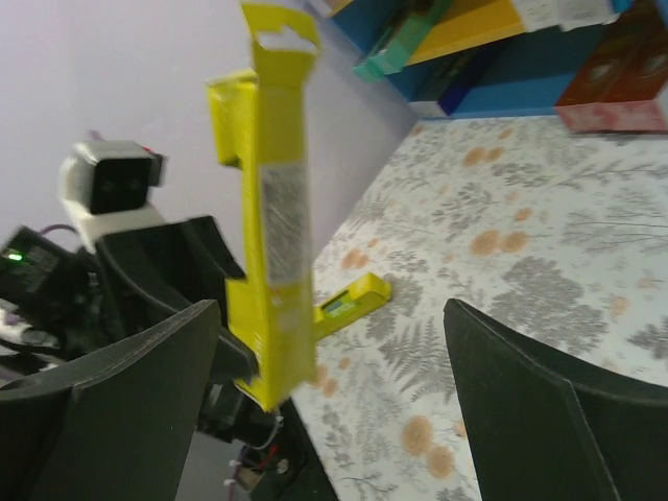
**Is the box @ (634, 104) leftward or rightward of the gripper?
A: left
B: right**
B

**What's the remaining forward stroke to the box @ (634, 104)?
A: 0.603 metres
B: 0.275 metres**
B

